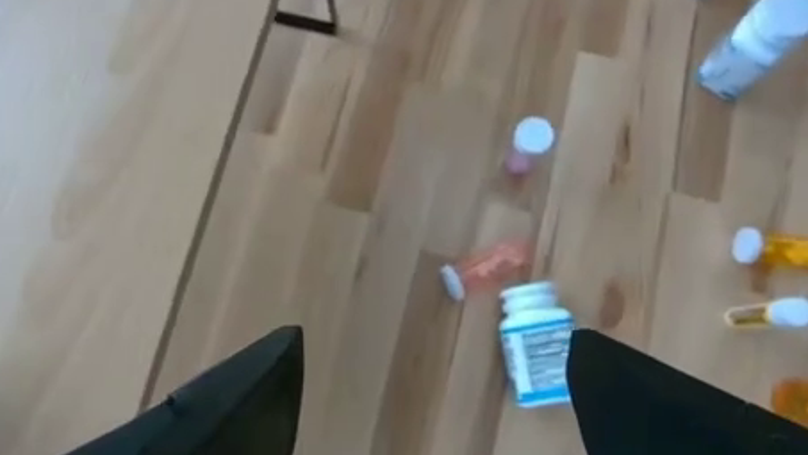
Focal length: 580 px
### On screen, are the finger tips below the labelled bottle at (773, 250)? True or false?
True

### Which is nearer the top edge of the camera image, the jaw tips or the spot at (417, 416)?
The jaw tips

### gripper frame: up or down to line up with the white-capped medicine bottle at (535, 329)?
Down

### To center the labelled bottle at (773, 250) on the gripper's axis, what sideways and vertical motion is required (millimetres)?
Right by 271 millimetres, down by 87 millimetres

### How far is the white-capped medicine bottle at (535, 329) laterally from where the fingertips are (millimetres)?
Right by 86 millimetres

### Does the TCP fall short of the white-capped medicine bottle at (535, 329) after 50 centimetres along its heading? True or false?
False

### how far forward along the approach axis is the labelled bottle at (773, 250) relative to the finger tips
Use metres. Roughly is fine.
0.31 metres

